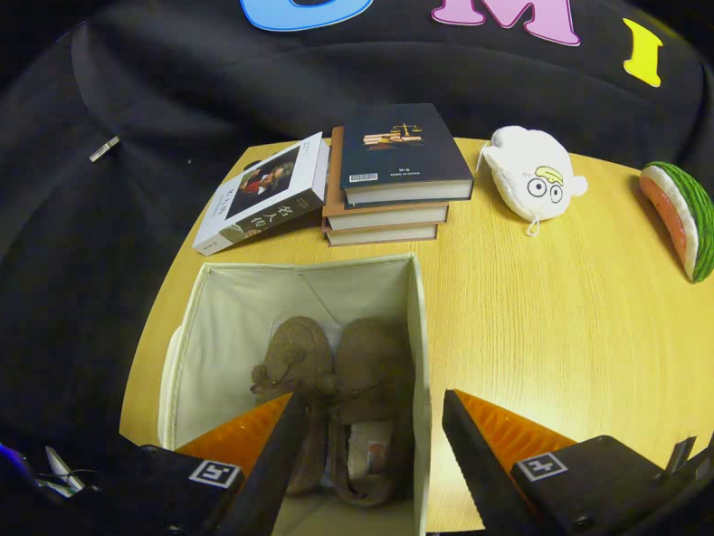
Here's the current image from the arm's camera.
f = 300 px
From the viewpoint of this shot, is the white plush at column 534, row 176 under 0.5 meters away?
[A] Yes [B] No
A
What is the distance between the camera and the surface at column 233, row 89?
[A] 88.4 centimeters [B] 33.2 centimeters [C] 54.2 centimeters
C
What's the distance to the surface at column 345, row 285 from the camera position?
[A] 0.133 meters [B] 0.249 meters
B
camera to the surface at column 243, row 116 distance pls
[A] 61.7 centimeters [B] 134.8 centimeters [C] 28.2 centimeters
A
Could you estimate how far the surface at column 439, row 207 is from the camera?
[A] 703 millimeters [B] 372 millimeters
B
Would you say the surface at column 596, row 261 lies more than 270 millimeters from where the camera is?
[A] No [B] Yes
B
